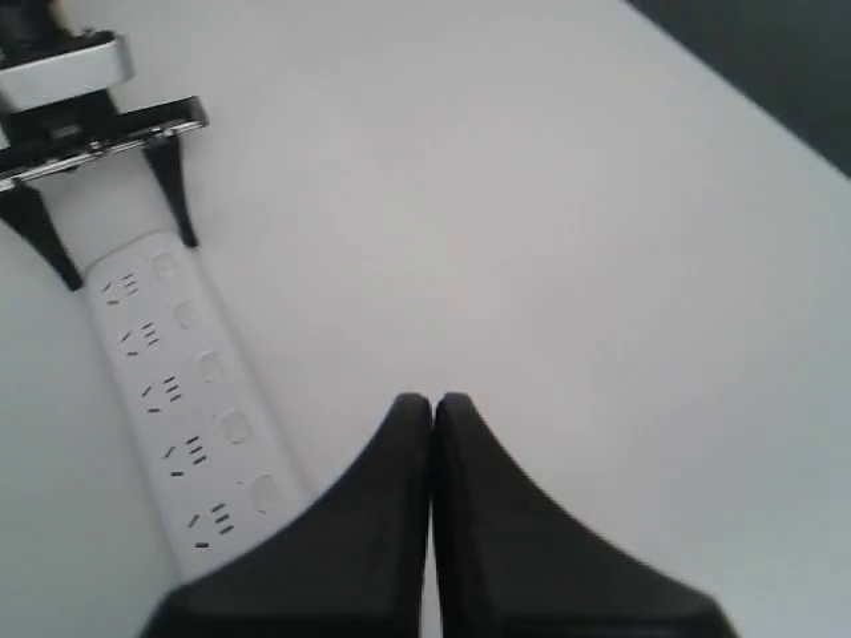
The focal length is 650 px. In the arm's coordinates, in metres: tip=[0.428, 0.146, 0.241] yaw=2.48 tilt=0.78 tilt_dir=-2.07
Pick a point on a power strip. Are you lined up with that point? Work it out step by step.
Power strip: at (153, 386)
Going straight down, the gripper lands at: (493, 542)
Gap right in the image ~ -0.197 m
Gap up in the image ~ 0.085 m
Image right, in the arm's axes = (cos(yaw), sin(yaw)) = (cos(2.48), sin(2.48)) = (-0.789, 0.614)
Image up, in the arm's axes = (-sin(yaw), cos(yaw)) = (-0.614, -0.789)
Move = gap right * image right + gap up * image up = -0.197 * (-0.789, 0.614) + 0.085 * (-0.614, -0.789) = (0.103, -0.188) m
Target = tip + move = (0.428, 0.146) + (0.103, -0.188) = (0.531, -0.042) m
Distance to move = sqrt(0.103**2 + (-0.188)**2) = 0.214 m
Lined up (within 0.02 m)? 0.214 >= 0.02, so no
